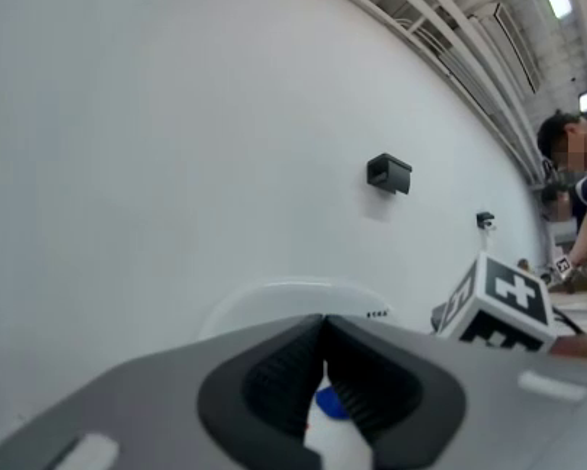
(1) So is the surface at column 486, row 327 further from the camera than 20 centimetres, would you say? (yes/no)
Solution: no
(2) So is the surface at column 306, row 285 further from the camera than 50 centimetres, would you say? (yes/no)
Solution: no
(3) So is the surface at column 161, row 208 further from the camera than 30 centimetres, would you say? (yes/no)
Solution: yes
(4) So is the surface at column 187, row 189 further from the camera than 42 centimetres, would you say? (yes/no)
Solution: yes
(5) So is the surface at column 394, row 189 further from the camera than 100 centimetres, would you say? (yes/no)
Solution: no
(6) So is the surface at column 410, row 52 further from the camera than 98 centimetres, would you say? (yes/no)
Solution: yes
